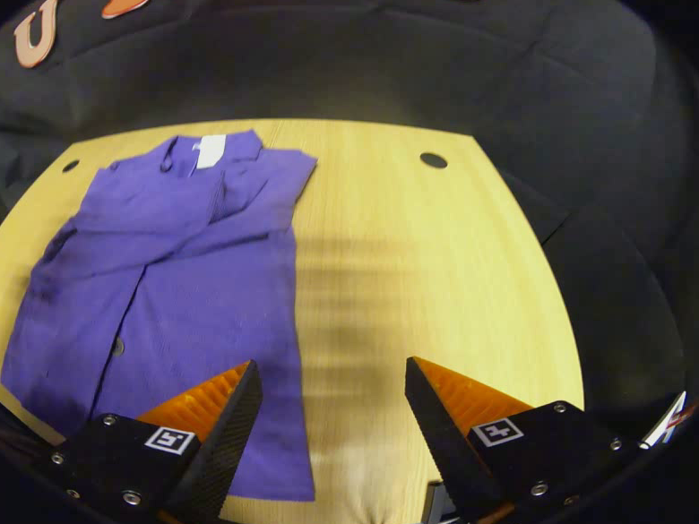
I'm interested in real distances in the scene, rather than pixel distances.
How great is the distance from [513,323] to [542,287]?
0.093m

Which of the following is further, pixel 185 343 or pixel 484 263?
pixel 484 263

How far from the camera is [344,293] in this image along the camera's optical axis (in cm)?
30.3

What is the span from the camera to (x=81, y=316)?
0.211 m

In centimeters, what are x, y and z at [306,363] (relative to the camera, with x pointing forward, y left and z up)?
(25.0, 3.8, -10.7)

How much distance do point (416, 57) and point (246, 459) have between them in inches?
26.43

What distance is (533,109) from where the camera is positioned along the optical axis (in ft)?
1.470

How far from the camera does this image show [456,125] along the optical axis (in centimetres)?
54.9

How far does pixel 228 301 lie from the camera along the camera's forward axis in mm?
269

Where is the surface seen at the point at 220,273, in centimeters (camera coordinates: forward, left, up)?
(28.7, 13.8, -1.5)

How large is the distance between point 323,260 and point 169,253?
18.0 centimetres

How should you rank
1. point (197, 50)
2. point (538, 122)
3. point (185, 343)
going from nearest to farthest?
point (185, 343) < point (197, 50) < point (538, 122)

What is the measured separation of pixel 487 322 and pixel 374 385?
15.2 cm

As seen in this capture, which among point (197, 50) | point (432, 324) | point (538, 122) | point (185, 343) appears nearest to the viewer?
point (185, 343)

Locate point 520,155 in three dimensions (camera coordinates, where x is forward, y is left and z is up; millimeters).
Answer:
(556, -416, 279)

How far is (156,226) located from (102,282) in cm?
10.9

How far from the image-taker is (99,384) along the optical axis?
17.8 cm

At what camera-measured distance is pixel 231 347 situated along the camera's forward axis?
0.789 feet

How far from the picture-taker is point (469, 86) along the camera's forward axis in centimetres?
43.4

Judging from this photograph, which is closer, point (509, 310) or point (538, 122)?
point (509, 310)

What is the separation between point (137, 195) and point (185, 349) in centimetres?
30.5

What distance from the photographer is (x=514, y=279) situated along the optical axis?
13.50 inches

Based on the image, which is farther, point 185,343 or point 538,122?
point 538,122
